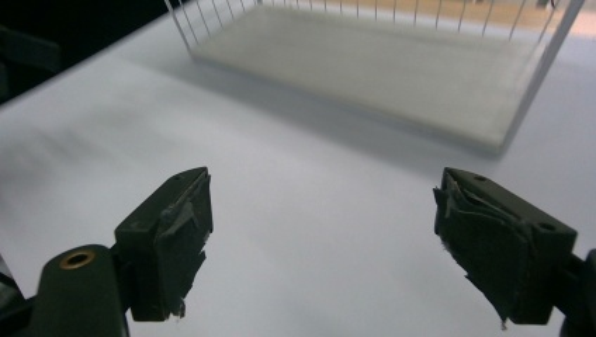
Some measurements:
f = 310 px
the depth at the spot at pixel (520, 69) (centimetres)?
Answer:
Close to 28.0 cm.
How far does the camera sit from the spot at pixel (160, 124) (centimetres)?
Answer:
Depth: 34.3 cm.
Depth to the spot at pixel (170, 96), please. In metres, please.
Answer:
0.375 m or so.
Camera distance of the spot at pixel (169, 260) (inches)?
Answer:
2.7 in, roughly.
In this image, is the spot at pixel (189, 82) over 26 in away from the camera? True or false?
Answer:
False.
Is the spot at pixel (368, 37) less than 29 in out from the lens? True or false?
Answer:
True.
